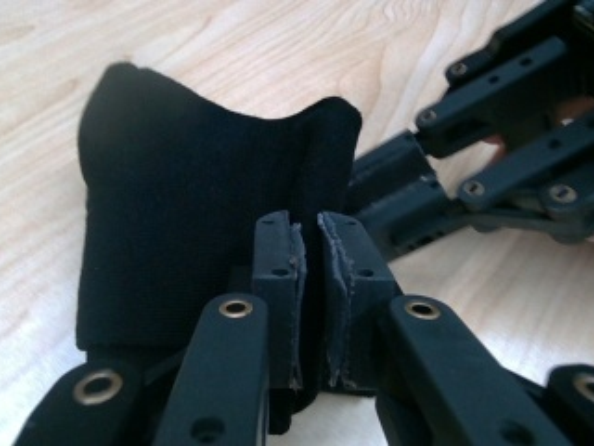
Q1. So which is further, pixel x=422, y=158 or pixel x=197, y=246?
A1. pixel x=422, y=158

Q2. So which is further, pixel x=82, y=190 or pixel x=318, y=64?
A2. pixel x=318, y=64

Q3. So which is further, pixel x=387, y=101 or pixel x=496, y=97?
A3. pixel x=387, y=101

Q4. Depth reading at pixel x=284, y=396? Answer in meters.
A4. 0.09 m

Q5. Tell me how far it is between pixel x=422, y=158 and pixel x=387, y=101. Answer in meters.
A5. 0.10 m

Q6. Judging from the image, how far is pixel x=318, y=64 from pixel x=496, y=97? Answer in meters.
A6. 0.12 m

